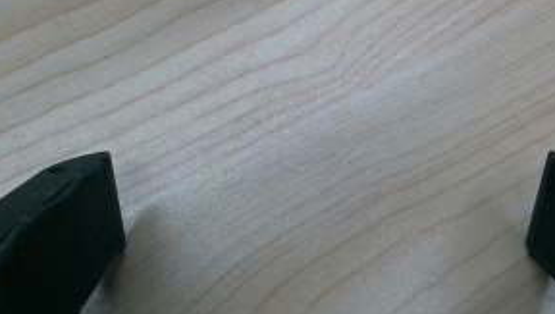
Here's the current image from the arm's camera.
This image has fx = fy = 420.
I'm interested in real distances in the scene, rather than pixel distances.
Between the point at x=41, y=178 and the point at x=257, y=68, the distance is 6 centimeters.
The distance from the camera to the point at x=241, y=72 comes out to 12 centimeters.
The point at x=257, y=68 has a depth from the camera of 12 centimeters.
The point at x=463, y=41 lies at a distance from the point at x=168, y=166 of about 9 centimeters.
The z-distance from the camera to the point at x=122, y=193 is 10 centimeters.
